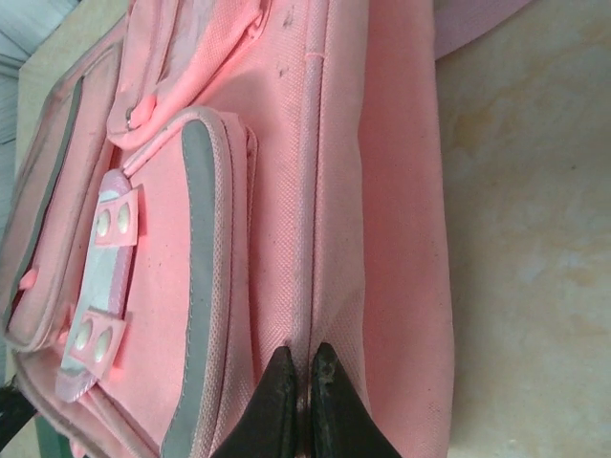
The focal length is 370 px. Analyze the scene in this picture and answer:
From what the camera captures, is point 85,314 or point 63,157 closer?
point 85,314

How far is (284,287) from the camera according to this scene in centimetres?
9.3

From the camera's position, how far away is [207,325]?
0.101 m

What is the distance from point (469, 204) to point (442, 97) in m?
0.051

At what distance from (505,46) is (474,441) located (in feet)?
0.544

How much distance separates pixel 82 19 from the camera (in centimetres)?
45.9

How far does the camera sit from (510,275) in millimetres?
150

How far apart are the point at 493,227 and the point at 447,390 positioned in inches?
2.74

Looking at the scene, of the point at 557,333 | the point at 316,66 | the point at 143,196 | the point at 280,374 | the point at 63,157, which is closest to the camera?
the point at 280,374

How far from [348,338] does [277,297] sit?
2.0cm

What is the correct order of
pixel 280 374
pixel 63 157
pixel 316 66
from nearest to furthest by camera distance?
pixel 280 374
pixel 316 66
pixel 63 157

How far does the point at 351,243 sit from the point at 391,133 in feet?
0.183

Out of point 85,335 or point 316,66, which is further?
point 85,335

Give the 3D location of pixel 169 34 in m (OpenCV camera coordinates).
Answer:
(-0.075, -0.107, 0.204)

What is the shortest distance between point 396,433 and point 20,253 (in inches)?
11.98

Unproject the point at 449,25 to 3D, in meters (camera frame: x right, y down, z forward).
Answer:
(0.066, -0.093, 0.169)

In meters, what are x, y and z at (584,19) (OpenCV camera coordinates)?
(0.104, -0.078, 0.138)

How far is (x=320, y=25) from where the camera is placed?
101mm

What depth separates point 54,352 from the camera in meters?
0.259

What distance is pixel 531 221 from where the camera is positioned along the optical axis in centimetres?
14.6

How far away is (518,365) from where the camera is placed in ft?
0.479

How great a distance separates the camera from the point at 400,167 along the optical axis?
129 mm

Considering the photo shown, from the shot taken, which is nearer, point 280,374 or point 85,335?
point 280,374
